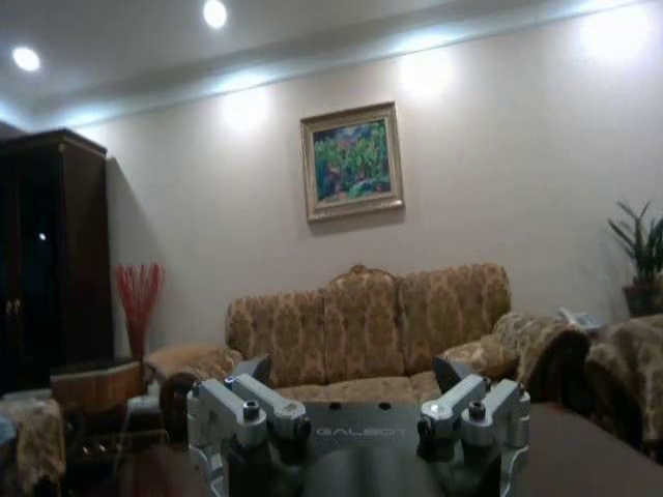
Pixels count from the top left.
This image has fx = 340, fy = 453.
(1) Give me the depth of point (110,80). A rough figure will do. Don't use digits.
Solution: Two hundred ninety-eight centimetres.
(2) Calculate the distance from point (551,206) to point (168,310). A rough figure will do. Don't use digits.
Solution: Three hundred twenty-one centimetres.
(3) When you look at this picture and think about how far things are from the camera, which would you say is nearer, point (89,262) or point (409,384)?
Solution: Point (409,384).
(4) quick q: point (90,400) farther from cam than point (168,310)? (Y/N)
Solution: N.
